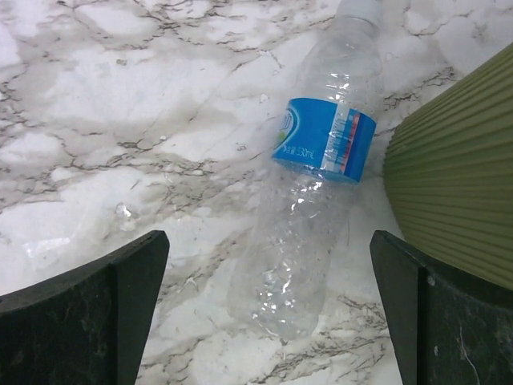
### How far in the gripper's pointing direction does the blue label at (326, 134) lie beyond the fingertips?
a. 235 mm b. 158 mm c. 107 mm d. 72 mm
d. 72 mm

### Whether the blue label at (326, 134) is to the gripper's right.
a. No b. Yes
b. Yes

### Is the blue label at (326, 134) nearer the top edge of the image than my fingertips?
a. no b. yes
b. yes

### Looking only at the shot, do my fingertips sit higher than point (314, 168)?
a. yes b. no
b. no

